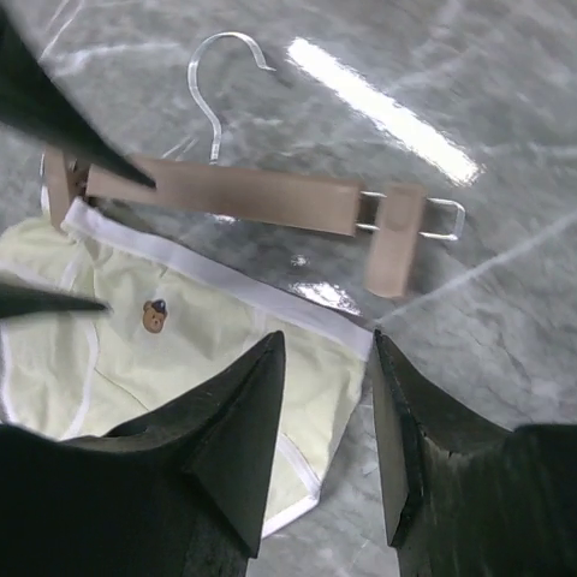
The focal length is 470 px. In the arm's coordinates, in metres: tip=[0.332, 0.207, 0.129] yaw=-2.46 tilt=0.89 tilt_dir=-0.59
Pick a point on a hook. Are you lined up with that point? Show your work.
Hook: at (250, 41)
Going straight down, the gripper lands at: (407, 312)
Gap right in the image ≈ -0.095 m
Gap up in the image ≈ 0.159 m
Image right, in the arm's axes = (cos(yaw), sin(yaw)) = (cos(-2.46), sin(-2.46)) = (-0.777, -0.630)
Image up, in the arm's axes = (-sin(yaw), cos(yaw)) = (0.630, -0.777)
Move = gap right · image right + gap up · image up = -0.095 · (-0.777, -0.630) + 0.159 · (0.630, -0.777) = (0.174, -0.064) m
Goal = tip + move = (0.332, 0.207) + (0.174, -0.064) = (0.506, 0.143) m
Length of the move = √(0.174² + (-0.064)²) = 0.185 m
Lined up (within 0.02 m)? 0.185 ≥ 0.02, so no
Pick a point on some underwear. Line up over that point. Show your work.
Underwear: at (82, 375)
Going straight down, the gripper lands at: (407, 312)
Gap right in the image ≈ -0.237 m
Gap up in the image ≈ -0.054 m
Image right, in the arm's axes = (cos(yaw), sin(yaw)) = (cos(-2.46), sin(-2.46)) = (-0.777, -0.630)
Image up, in the arm's axes = (-sin(yaw), cos(yaw)) = (0.630, -0.777)
Move = gap right · image right + gap up · image up = -0.237 · (-0.777, -0.630) + (-0.054) · (0.630, -0.777) = (0.150, 0.191) m
Goal = tip + move = (0.332, 0.207) + (0.150, 0.191) = (0.482, 0.398) m
Length of the move = √(0.150² + 0.191²) = 0.243 m
Already lined up (within 0.02 m)? 0.243 ≥ 0.02, so no
